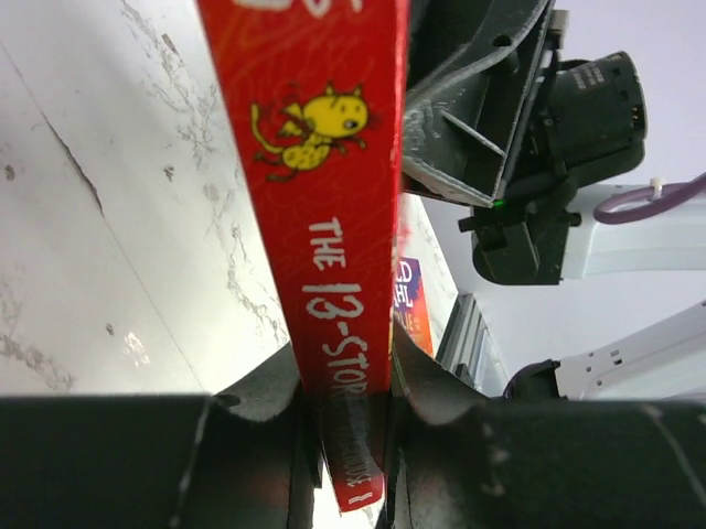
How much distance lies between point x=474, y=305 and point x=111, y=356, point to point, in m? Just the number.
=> 0.666
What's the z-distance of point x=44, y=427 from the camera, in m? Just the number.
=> 0.033
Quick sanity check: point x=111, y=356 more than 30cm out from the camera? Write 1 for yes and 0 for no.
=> 0
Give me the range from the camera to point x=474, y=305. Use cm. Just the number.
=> 78.0
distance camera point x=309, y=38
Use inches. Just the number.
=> 1.7
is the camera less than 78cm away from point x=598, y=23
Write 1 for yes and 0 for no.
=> 1
